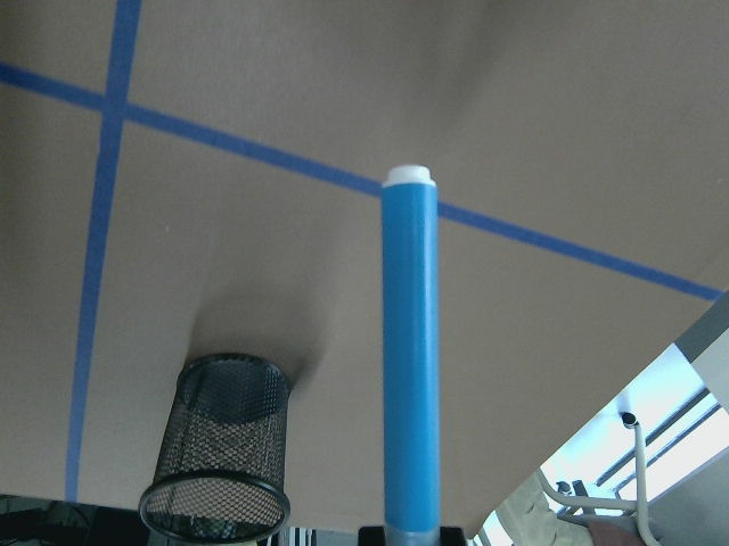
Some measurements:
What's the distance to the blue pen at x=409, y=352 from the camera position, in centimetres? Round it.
13cm.
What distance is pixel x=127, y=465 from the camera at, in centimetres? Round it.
46cm.
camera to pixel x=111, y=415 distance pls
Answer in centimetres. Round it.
42cm.
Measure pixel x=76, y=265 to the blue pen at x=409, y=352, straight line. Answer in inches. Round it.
11in.
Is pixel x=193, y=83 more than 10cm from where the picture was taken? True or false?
True.
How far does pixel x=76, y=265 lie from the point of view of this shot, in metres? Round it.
0.32m.
